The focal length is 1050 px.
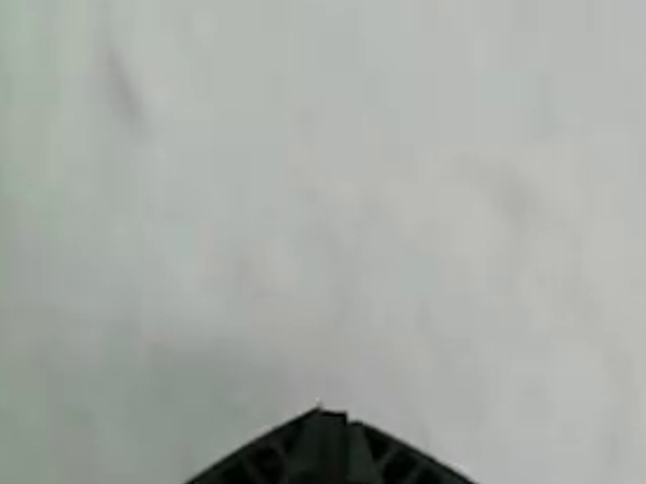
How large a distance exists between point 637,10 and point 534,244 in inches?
1.46

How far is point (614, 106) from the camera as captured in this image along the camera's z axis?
151 mm

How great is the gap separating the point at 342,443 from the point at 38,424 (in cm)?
5.7

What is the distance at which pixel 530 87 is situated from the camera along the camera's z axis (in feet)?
0.505

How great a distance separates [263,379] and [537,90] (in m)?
0.058

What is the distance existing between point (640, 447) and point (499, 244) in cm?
3.5

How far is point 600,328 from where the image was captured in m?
0.146

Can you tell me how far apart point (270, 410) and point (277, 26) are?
58mm

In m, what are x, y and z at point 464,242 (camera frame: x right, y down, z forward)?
(0.021, 0.000, 0.152)

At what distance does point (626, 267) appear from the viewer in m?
0.147

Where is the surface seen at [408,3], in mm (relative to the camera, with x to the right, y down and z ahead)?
(13, -36, 160)

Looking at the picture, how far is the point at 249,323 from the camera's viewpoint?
0.158 meters

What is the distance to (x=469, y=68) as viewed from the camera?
6.16 inches

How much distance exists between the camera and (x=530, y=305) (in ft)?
0.488

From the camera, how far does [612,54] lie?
0.498 ft

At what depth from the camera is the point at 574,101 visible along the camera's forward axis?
15.2 cm

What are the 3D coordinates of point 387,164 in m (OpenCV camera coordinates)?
(0.010, -0.011, 0.157)

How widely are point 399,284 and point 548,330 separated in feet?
0.074
